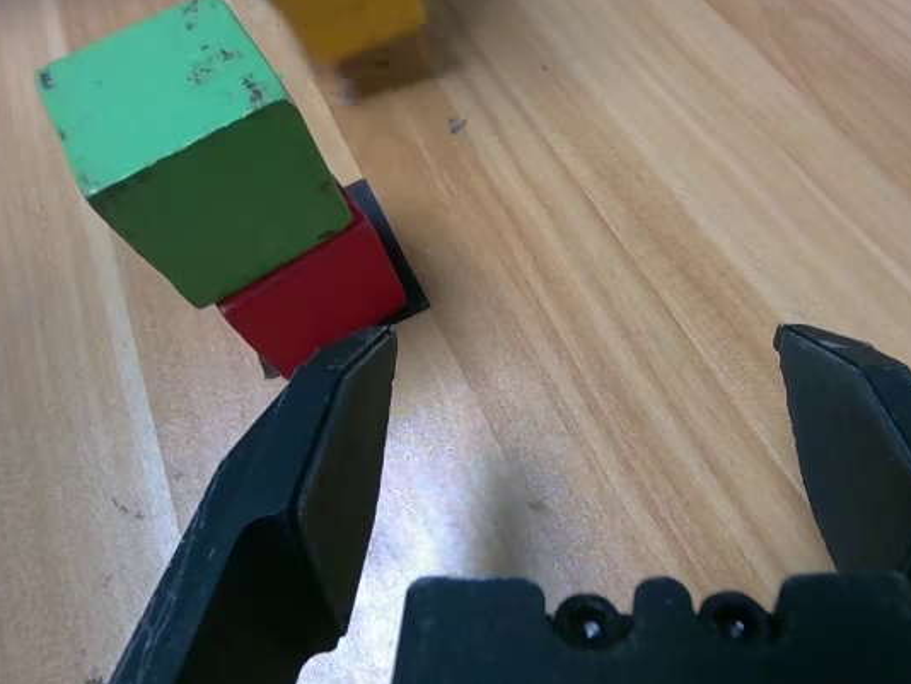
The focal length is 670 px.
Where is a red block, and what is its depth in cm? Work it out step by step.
Location: (342, 289)
Endpoints: (258, 351), (380, 244)
Span in the image = sqrt((380 - 258)**2 + (351 - 244)**2) = 162 px
Physical span ~ 4.1 cm
Distance = focal length * physical span / span in the image = 670 * 4.1 / 162 = 17.0 cm
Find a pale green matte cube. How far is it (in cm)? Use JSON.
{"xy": [190, 149], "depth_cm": 12.1}
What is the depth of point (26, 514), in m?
0.168
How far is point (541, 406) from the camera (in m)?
0.174
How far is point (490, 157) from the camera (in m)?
0.219
